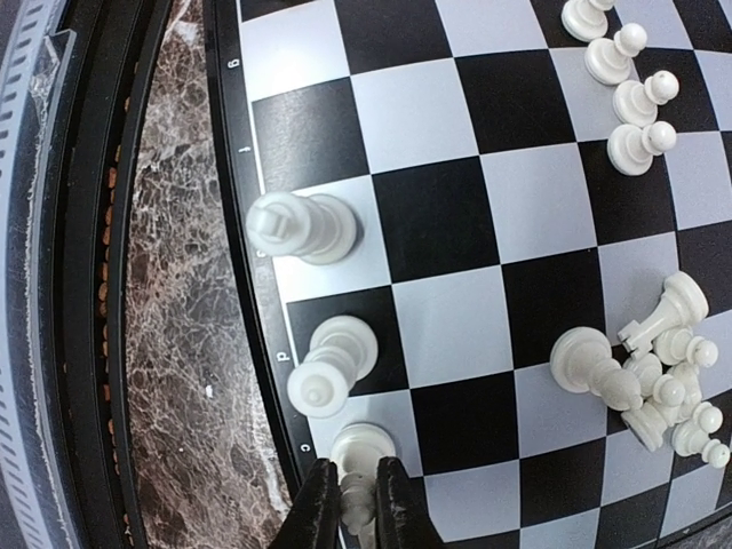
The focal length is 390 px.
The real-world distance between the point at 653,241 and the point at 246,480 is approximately 172 millimeters.
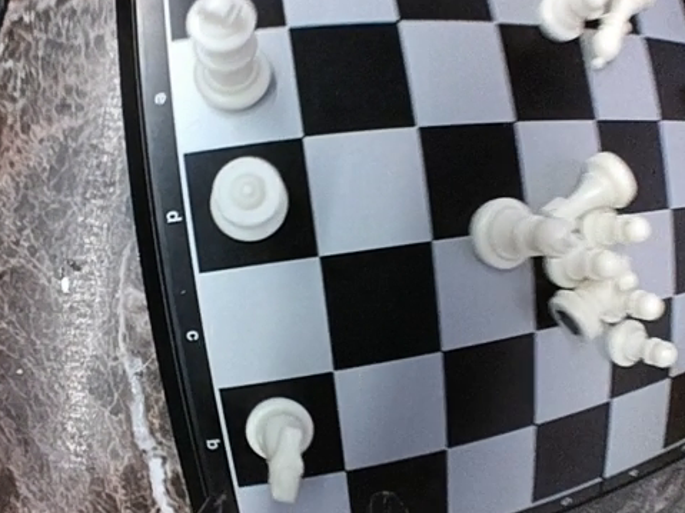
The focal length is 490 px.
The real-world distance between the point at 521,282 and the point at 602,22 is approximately 92 millimeters.
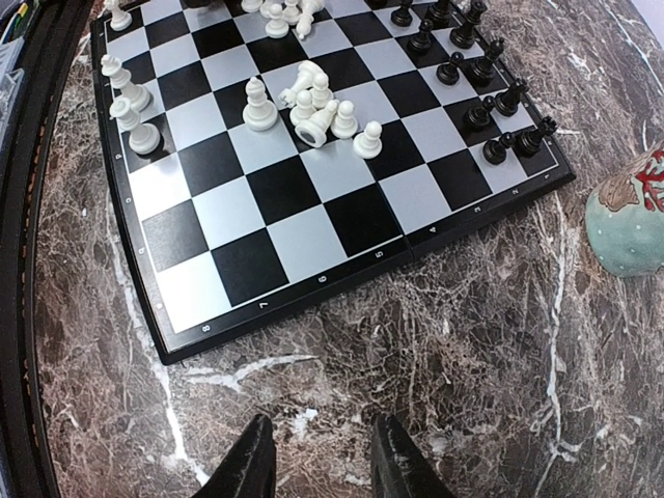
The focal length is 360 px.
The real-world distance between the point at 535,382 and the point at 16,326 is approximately 342 millimeters.
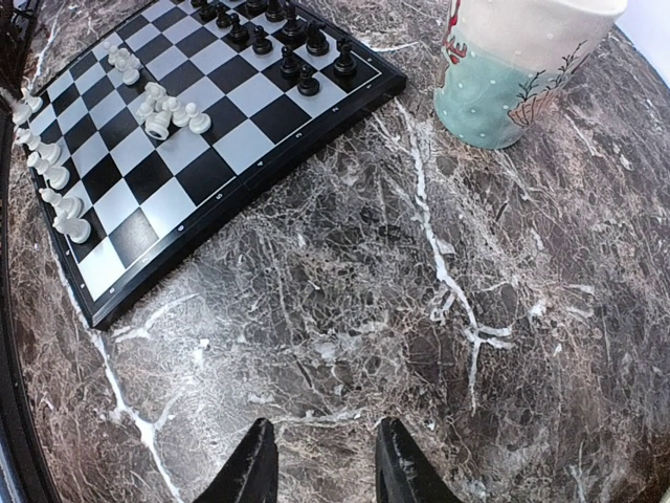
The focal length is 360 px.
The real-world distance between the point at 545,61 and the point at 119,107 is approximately 302 millimeters.
